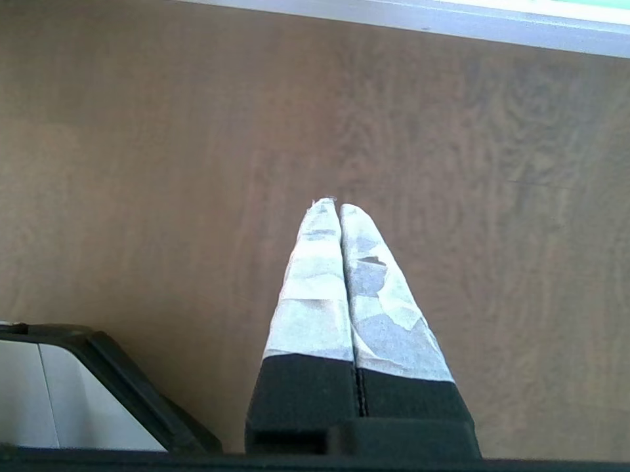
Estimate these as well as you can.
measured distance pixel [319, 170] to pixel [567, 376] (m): 0.517
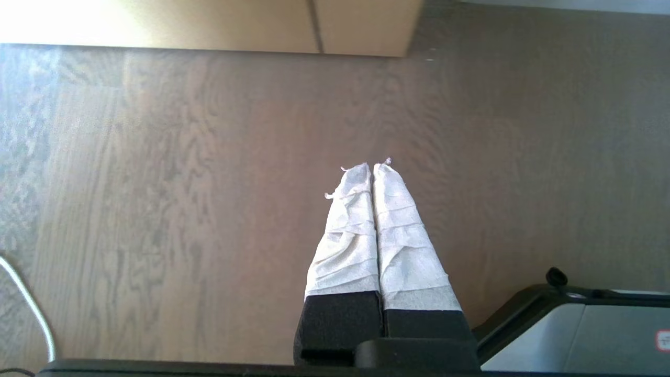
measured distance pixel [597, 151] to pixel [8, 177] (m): 1.117
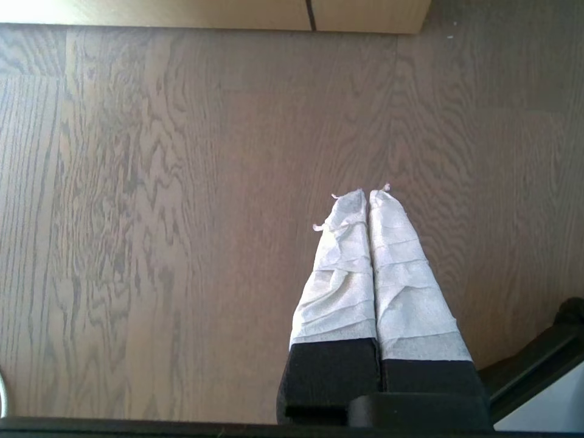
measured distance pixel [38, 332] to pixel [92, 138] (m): 0.323
